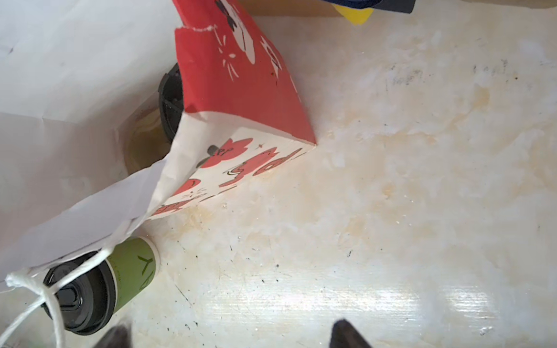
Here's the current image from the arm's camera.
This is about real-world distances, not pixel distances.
- How far off is the spot at [393, 288] from the spot at [487, 144]?
- Measured point to point, the spot at [487, 144] and the spot at [393, 288] are 15.6 cm apart.
- Straight-line distance, the spot at [428, 212] to the spot at [491, 70]?
- The segment joining the spot at [428, 212] and the spot at [491, 70] has a length of 13.4 cm.
- Quick sanity check: the spot at [492, 183] more than 70 cm out from the camera? Return a boolean.
- False
- Depth estimate for the spot at [476, 25], please.
- The estimated depth of the spot at [476, 25] from the camera is 32.3 cm.
